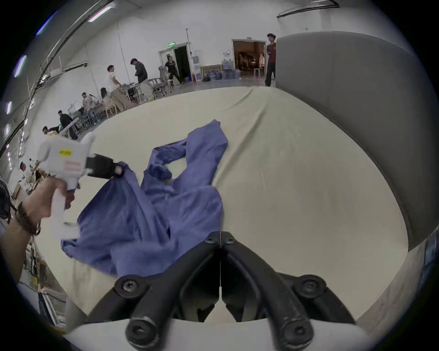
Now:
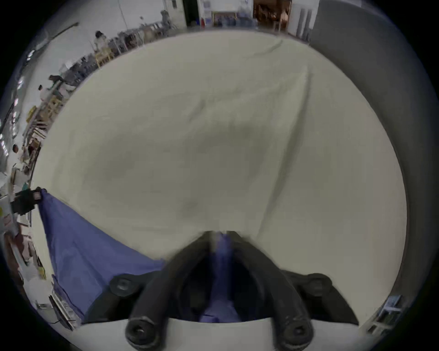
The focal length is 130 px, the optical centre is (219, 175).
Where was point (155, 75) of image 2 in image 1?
[169, 125]
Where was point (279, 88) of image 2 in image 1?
[240, 125]
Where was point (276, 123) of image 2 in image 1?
[236, 141]
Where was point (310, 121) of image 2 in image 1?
[258, 136]
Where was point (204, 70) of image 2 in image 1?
[199, 122]
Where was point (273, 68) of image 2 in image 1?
[239, 115]
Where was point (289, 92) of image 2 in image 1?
[247, 125]
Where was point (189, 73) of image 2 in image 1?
[190, 124]
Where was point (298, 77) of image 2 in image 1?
[255, 116]
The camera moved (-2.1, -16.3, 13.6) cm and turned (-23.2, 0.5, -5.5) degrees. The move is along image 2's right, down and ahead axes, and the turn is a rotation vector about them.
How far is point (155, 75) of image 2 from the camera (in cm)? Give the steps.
Match in image 1: (169, 125)
Lens distortion: too large to triangulate
Estimated depth ≈ 25.8 cm
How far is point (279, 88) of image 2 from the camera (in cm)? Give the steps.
Match in image 1: (240, 125)
Lens distortion: too large to triangulate
Estimated depth ≈ 20.9 cm
